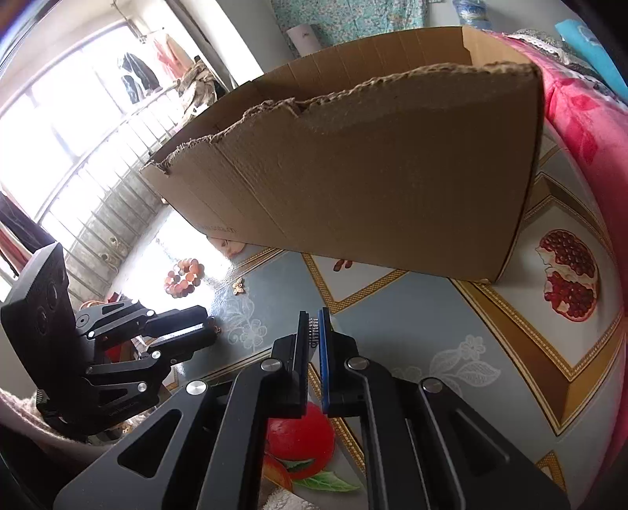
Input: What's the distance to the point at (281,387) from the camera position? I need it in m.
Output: ~0.072 m
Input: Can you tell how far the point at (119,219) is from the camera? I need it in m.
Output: ~1.698 m
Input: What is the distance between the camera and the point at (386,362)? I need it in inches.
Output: ~4.3 in
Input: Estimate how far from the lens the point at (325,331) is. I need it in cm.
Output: ~9.9 cm
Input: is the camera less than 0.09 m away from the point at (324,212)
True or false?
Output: false
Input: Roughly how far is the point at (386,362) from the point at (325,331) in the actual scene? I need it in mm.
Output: ~38 mm
